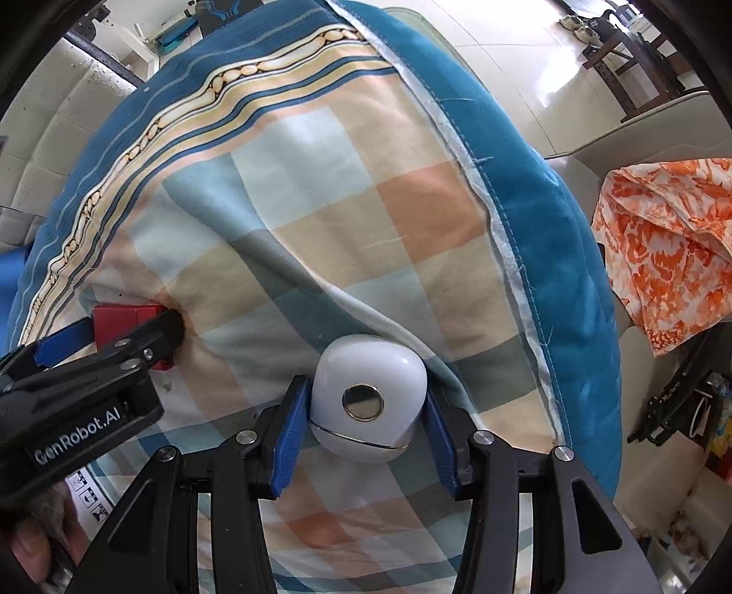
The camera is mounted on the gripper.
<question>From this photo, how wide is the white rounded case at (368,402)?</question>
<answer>0.040 metres</answer>
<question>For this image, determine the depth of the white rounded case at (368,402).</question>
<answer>0.097 metres</answer>
